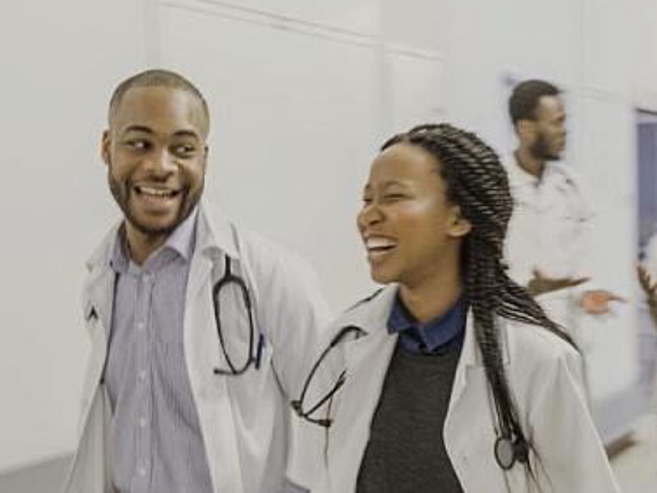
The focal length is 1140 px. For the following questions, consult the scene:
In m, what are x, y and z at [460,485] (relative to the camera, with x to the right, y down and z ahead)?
(0.20, 0.36, 1.69)

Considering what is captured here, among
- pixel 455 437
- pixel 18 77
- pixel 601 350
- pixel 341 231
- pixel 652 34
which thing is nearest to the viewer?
pixel 455 437

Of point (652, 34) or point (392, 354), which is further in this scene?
point (652, 34)

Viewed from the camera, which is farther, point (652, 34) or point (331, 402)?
point (652, 34)

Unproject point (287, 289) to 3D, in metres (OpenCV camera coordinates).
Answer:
(-0.08, 0.09, 2.28)

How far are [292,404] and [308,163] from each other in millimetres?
2166

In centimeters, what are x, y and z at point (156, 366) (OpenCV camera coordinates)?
(-33, 23, 221)

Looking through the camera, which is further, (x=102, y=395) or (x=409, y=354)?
(x=102, y=395)

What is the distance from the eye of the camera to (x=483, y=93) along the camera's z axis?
543 centimetres

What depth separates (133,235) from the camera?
2.31 m

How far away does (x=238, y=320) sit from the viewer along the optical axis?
223 centimetres

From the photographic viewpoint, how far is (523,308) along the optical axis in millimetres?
1852

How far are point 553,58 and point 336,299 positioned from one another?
2.63 metres

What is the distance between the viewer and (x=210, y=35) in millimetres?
3674

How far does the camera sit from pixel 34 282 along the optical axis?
120 inches

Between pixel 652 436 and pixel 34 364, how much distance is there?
5312 mm

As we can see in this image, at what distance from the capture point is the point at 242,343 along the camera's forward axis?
7.30 ft

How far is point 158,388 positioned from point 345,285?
2.19m

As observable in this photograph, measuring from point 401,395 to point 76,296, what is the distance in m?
1.59

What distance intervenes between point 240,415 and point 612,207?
5.50 meters

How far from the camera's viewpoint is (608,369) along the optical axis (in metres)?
7.12

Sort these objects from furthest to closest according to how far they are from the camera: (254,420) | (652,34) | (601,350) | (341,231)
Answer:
(652,34), (601,350), (341,231), (254,420)

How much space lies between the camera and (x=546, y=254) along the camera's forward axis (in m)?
4.60
